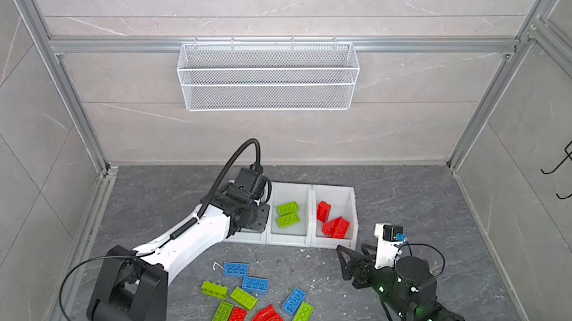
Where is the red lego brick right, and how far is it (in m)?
(323, 208), 1.045 m
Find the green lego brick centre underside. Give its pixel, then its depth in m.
(304, 312), 0.905 m
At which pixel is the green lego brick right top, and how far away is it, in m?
(287, 220), 1.078 m
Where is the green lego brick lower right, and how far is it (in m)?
(290, 208), 1.101 m
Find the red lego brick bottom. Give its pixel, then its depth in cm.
(340, 226), 102.1 cm
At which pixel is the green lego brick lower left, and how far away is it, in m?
(221, 318), 0.882 m
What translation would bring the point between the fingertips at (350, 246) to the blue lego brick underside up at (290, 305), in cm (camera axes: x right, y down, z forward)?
-13.2, 15.5, 6.1
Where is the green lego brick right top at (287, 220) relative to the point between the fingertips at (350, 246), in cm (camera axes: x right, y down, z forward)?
-12.7, -4.4, 23.4
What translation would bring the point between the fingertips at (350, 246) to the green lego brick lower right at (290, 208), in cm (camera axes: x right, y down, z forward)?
-11.7, -7.9, 25.7
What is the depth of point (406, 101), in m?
1.089
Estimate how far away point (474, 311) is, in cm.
91.3
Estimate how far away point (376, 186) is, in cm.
117.7
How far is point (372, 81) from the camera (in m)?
1.034
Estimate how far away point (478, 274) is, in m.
0.979
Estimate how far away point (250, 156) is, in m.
1.251
